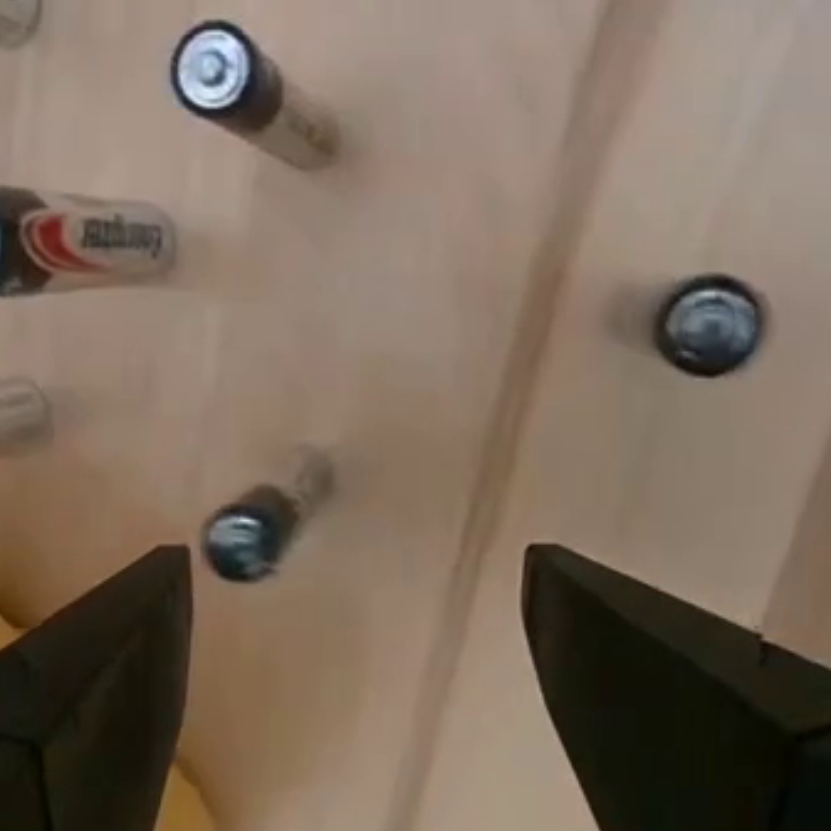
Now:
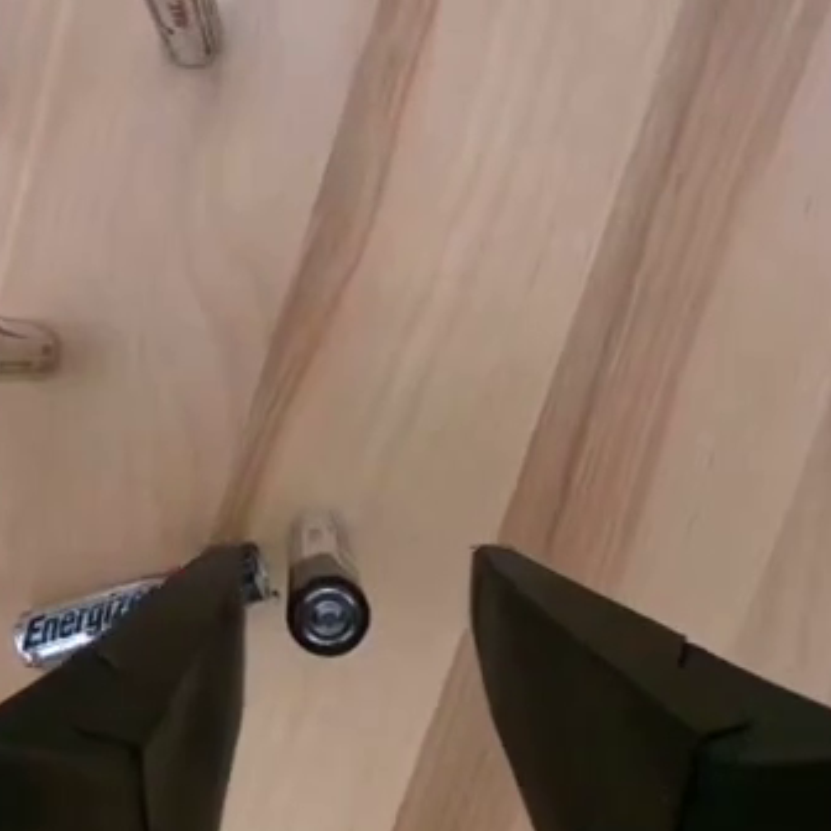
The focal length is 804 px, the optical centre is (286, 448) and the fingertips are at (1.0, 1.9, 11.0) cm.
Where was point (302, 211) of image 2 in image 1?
out of view
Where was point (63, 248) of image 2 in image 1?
[333, 17]
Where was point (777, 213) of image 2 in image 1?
out of view
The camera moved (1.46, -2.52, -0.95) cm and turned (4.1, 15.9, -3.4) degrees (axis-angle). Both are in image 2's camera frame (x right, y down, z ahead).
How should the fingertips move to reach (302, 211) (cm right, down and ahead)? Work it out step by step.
Match in image 1: out of view, so can't triangulate
Estimated depth ≈ 14.0 cm
Right of the camera = (x - centre x) * depth / focal length = (302 - 286) * 14.0 / 804 = 0.3 cm
Down from the camera = (y - centre y) * depth / focal length = (211 - 448) * 14.0 / 804 = -4.1 cm
Offset = (right, down, depth) - fingertips = (0.3, -4.1, 14.0) - (1.0, 1.9, 11.0) = (-0.7, -6.0, 3.0) cm
If I closed now, would that point be between the fingertips? no
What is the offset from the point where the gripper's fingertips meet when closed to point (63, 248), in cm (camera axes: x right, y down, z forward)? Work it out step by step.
Match in image 1: (333, 17)
Lens distortion: small
Without the rotation = (333, 17) rotated by (-4.1, -15.9, 3.4) degrees = (133, 79)
Parallax in y = 79 - 248 = -169 px
Pixels from centre = 79 - 448 = -369 px
Depth = (focal length * move down - pixels from centre * move ahead) / parallax = (804 * (-2.52) - (-369) * (-0.95)) / (-169) = (-2026.08 - 350.55) / (-169) = -2376.63 / (-169) = 14.1 cm
Right of the camera = (x - centre x) * depth / focal length = (63 - 286) * 14.1 / 804 = -3.9 cm
Down from the camera = (y - centre y) * depth / focal length = (248 - 448) * 14.1 / 804 = -3.5 cm
Offset = (right, down, depth) - fingertips = (-3.9, -3.5, 14.1) - (1.0, 1.9, 11.0) = (-4.9, -5.4, 3.1) cm
If I closed now, would that point be between the fingertips? no
